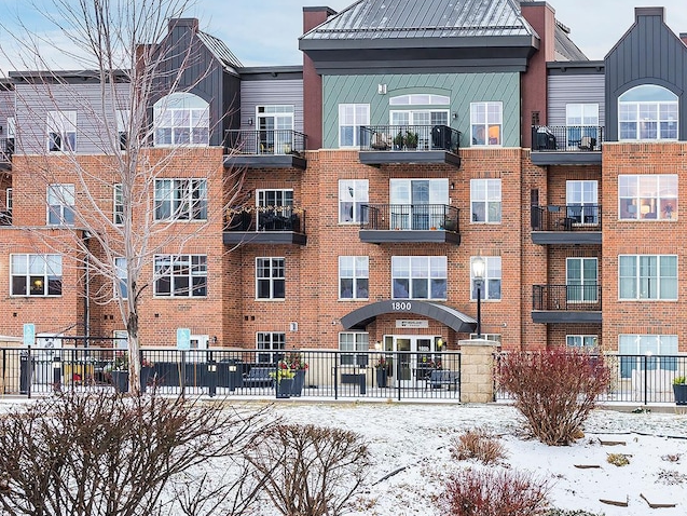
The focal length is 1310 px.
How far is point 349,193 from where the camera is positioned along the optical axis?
4891 centimetres

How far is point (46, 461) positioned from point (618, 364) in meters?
29.7

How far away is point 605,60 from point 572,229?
20.2ft

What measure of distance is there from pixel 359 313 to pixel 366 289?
4.83 feet

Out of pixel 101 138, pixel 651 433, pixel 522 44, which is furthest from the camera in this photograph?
pixel 522 44

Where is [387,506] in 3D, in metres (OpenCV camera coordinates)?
(0.68, 3.82, 20.28)

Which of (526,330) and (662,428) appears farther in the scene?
(526,330)

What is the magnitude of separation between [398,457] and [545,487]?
357cm

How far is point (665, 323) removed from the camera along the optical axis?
149 feet

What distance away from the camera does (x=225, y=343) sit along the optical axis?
49244mm

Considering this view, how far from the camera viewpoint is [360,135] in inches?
1902

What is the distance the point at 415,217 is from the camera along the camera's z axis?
157ft

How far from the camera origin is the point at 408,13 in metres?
48.8

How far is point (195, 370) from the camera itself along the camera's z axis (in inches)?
1296

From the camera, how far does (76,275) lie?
50.4 meters

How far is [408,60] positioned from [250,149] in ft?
22.5

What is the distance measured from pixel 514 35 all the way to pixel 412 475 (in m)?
27.3

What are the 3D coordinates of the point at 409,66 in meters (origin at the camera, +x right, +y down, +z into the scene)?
(2.42, -7.05, 48.24)

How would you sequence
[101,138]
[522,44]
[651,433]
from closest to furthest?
[651,433]
[101,138]
[522,44]

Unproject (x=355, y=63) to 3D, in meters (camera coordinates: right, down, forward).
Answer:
(0.44, -7.21, 48.63)

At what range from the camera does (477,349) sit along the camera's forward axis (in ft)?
105

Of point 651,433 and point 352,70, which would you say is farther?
point 352,70
